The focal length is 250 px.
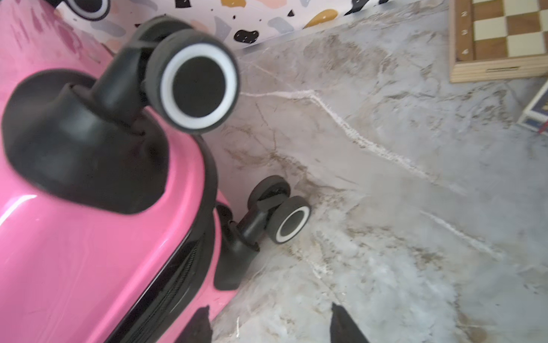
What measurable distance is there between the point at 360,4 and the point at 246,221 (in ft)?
1.217

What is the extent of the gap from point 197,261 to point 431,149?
9.93 inches

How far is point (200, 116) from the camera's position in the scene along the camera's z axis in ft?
0.463

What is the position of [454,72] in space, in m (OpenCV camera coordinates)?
(0.193, -0.098, 0.276)

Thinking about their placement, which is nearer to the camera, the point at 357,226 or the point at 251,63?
the point at 357,226

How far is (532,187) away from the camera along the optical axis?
0.226m

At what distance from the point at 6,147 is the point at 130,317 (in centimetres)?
11.4

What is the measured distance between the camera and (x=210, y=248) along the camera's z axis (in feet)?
0.645

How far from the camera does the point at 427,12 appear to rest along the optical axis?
338mm

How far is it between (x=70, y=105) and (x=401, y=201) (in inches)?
10.87

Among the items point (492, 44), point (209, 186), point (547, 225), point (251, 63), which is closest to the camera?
point (209, 186)

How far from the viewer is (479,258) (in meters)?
0.220

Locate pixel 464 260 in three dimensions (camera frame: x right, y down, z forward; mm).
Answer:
(166, 72, 223)

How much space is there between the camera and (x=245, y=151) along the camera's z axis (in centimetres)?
36.4

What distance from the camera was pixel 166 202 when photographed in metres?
0.164

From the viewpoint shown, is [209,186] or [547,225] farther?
[547,225]

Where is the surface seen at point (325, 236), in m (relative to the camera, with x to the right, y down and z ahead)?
(0.056, 0.066, 0.275)

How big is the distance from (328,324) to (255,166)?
19.5 centimetres

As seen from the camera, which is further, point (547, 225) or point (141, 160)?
point (547, 225)

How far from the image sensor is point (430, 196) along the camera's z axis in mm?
253

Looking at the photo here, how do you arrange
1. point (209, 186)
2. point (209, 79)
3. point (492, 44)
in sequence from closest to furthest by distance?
point (209, 79) → point (209, 186) → point (492, 44)

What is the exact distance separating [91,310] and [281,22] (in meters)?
0.452

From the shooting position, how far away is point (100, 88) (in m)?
0.136
